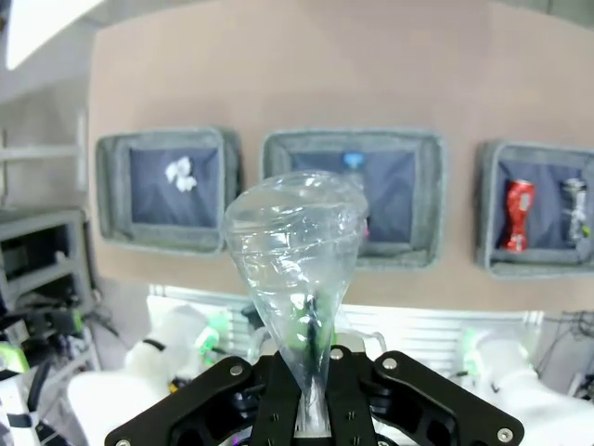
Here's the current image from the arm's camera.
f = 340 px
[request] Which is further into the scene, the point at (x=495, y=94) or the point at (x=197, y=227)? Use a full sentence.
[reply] Depth comparison of the point at (x=495, y=94) and the point at (x=197, y=227): the farther is the point at (x=197, y=227).
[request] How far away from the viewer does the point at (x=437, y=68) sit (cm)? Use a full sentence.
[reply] The distance from the camera to the point at (x=437, y=68) is 51.2cm.
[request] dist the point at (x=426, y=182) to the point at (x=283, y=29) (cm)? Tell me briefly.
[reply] Straight-line distance, the point at (x=426, y=182) to the point at (x=283, y=29): 37.8cm.
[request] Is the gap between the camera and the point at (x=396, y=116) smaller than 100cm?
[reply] yes
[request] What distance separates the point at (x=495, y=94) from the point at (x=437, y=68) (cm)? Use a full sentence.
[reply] The segment joining the point at (x=495, y=94) and the point at (x=437, y=68) has a length of 11.6cm.
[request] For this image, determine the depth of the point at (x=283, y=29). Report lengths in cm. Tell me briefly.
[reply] The camera is separated from the point at (x=283, y=29) by 54.7cm.
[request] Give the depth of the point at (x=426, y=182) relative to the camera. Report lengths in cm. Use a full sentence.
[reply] The range from the camera to the point at (x=426, y=182) is 54.9cm.
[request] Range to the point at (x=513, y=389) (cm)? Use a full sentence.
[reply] From the viewpoint of this photo, the point at (x=513, y=389) is 53.4cm away.
